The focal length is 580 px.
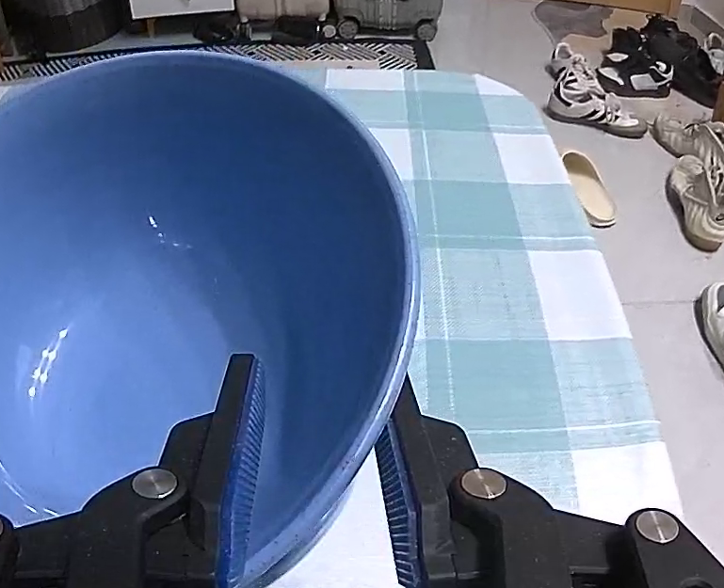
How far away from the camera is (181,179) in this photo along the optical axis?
19.8cm

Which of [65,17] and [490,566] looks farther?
[65,17]

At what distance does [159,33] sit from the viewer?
190.2 centimetres

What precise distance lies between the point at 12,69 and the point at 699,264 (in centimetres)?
235.5

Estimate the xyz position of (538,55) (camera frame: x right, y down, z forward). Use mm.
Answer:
(626, -806, 1813)

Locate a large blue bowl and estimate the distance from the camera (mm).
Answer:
(119, 261), 211 mm

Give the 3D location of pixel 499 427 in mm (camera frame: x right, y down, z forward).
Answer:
(80, 78, 321)

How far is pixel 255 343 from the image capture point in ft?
0.63

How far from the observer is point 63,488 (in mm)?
179

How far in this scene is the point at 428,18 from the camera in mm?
1848

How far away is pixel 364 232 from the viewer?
0.15m

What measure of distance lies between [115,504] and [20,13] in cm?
247.5

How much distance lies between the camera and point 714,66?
1.61 m

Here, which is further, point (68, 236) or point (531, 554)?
point (68, 236)

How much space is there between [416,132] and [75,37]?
1.89 metres

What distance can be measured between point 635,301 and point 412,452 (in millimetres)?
1105

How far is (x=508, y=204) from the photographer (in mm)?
458

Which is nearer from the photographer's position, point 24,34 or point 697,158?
point 697,158
